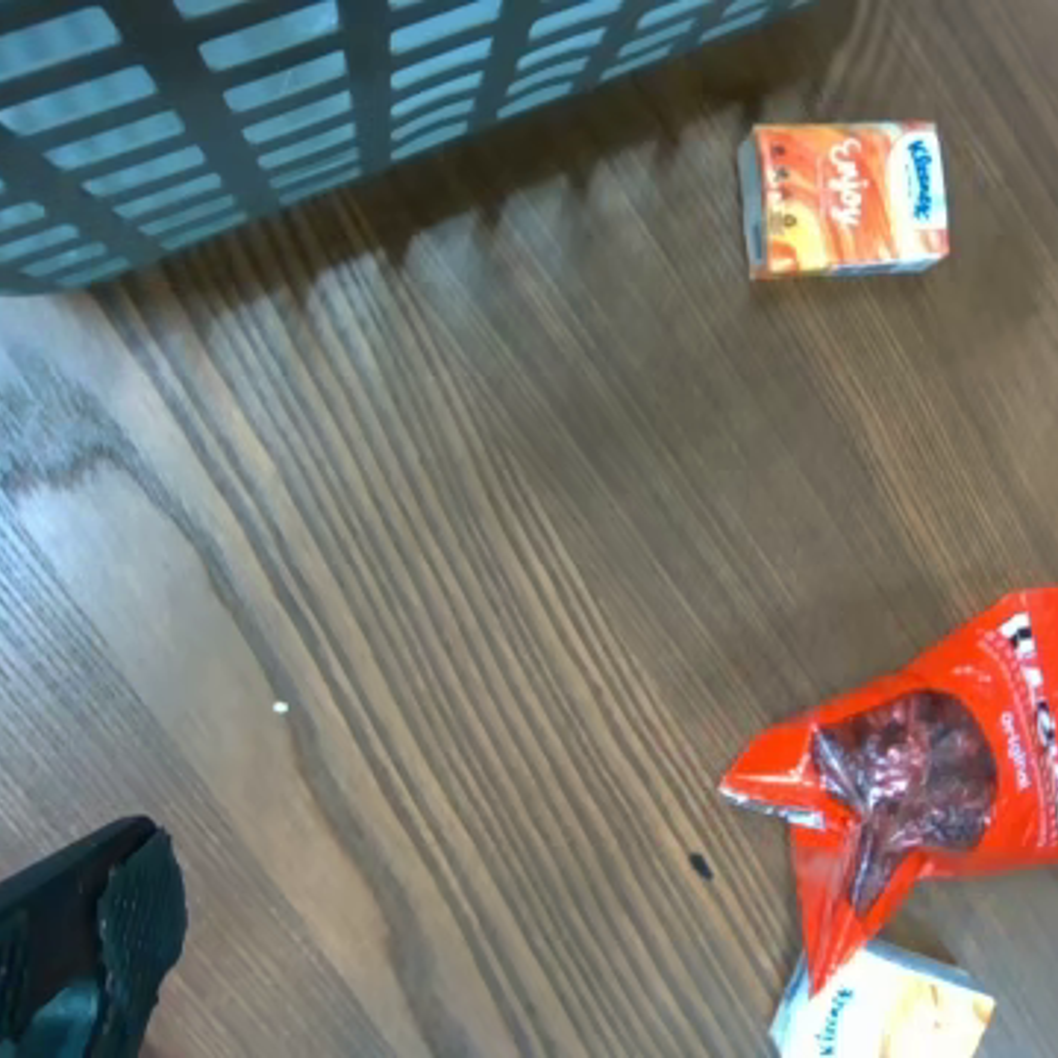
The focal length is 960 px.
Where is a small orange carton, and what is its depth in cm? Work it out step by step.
Pixel: (841, 201)
Opposite edges: (745, 201), (945, 196)
Apparent size = √((945 − 745)² + (201 − 196)²) = 200 px
Actual size ≈ 7.7 cm
Depth = focal length × actual size ÷ apparent size = 960 × 7.7 ÷ 200 = 37.0 cm
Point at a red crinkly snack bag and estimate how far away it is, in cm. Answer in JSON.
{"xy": [950, 768], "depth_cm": 34.5}
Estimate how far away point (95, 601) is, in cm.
32.3
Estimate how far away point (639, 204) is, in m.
0.362
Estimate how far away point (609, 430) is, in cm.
36.0
